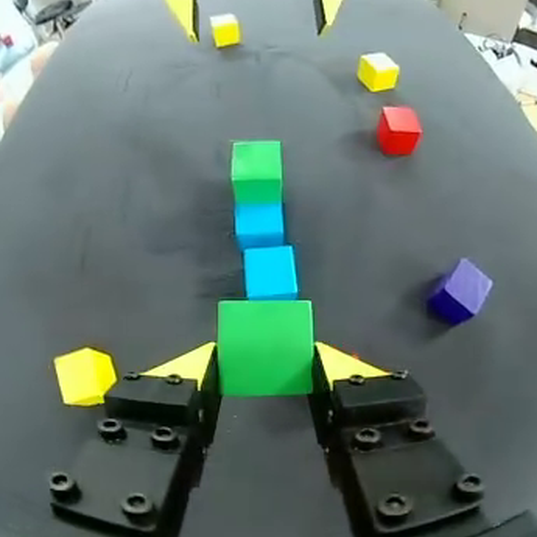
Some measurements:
| camera-to-yellow cube at (83, 375) distance | 166 mm |
| the green cube at (263, 343) span across | 32 mm |
| the green cube at (263, 343) observed depth | 99 mm |
| Euclidean the green cube at (263, 343)–the yellow cube at (83, 375) | 143 mm |
